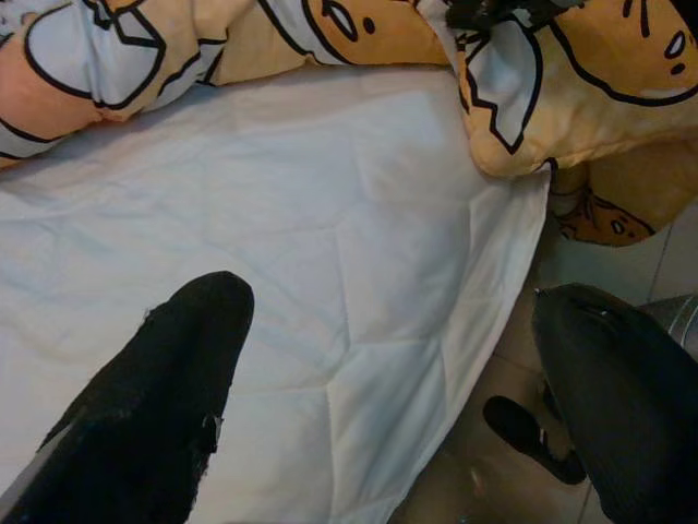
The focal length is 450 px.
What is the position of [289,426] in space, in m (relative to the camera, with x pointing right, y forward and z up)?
(-0.043, 0.277, -0.101)

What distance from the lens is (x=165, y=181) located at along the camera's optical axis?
35.8cm

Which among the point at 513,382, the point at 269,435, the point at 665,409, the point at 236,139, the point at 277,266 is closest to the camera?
the point at 665,409

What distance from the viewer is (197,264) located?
31.8 cm

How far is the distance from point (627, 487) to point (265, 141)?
0.352 metres

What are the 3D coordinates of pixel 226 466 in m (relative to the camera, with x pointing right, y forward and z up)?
(-0.078, 0.261, -0.119)

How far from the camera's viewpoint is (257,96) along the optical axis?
15.60 inches

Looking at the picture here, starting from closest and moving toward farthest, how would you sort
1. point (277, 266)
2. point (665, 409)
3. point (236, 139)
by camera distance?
point (665, 409) < point (277, 266) < point (236, 139)

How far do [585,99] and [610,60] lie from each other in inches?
1.39

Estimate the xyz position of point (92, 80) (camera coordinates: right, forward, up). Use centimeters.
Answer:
(-20.9, 34.3, 14.4)

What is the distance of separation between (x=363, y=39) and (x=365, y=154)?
0.315 feet

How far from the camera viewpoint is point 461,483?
31.13 inches

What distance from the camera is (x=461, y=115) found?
0.366 m

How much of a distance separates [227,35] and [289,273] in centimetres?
20.2

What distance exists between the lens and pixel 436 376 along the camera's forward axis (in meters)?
0.348

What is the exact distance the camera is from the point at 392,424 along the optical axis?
1.033ft

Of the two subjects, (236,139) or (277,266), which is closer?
(277,266)

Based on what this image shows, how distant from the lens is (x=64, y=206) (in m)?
0.357

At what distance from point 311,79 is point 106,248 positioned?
0.224 m

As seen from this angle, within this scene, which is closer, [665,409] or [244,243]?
[665,409]

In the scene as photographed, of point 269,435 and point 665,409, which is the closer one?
point 665,409

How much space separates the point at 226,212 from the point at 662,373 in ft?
1.030

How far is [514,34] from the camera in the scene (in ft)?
1.175
